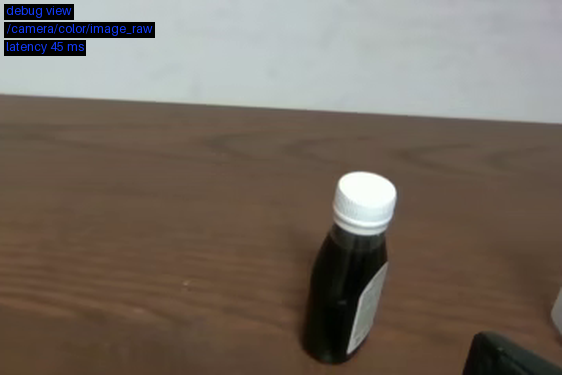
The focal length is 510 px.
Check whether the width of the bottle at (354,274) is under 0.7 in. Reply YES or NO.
NO.

